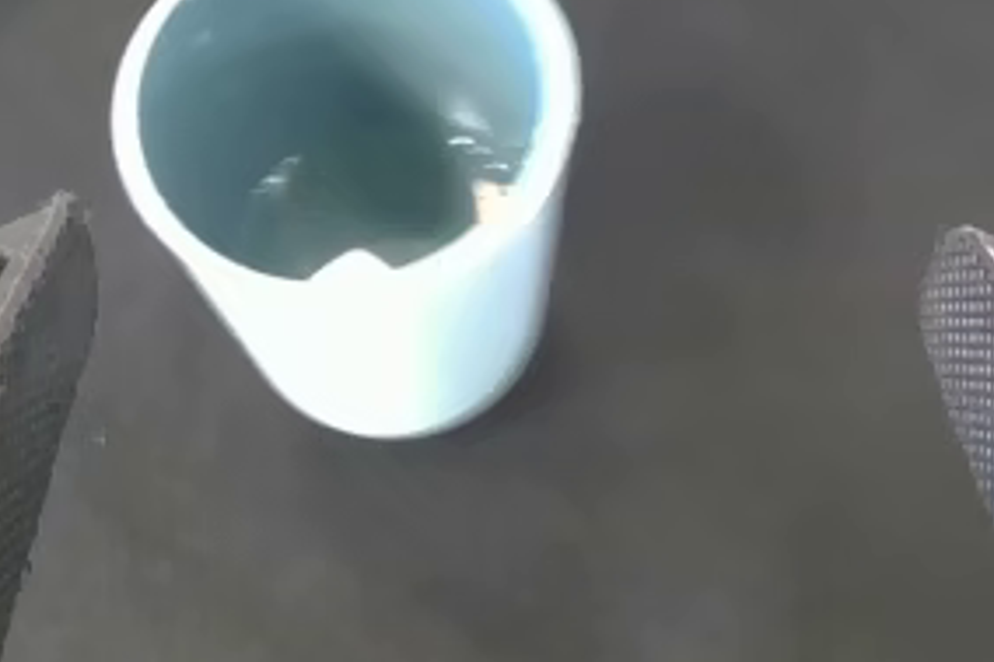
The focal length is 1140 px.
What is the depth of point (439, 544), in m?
0.255
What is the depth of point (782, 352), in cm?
26.8
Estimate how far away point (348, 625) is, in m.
0.250
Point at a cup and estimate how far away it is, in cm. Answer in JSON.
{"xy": [348, 71], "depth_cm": 23.1}
